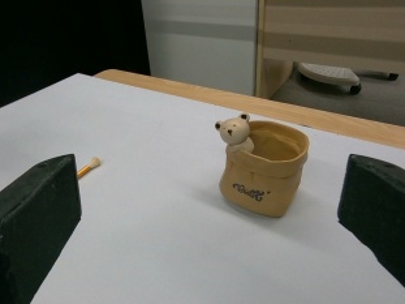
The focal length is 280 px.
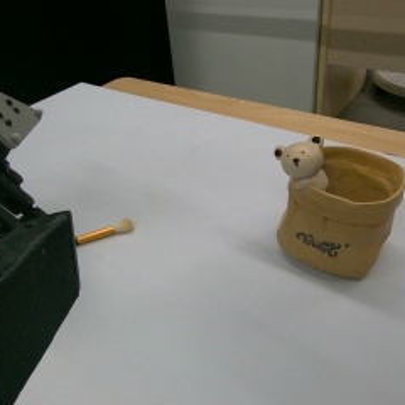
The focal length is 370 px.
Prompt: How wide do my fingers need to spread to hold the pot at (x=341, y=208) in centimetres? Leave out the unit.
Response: 7.2

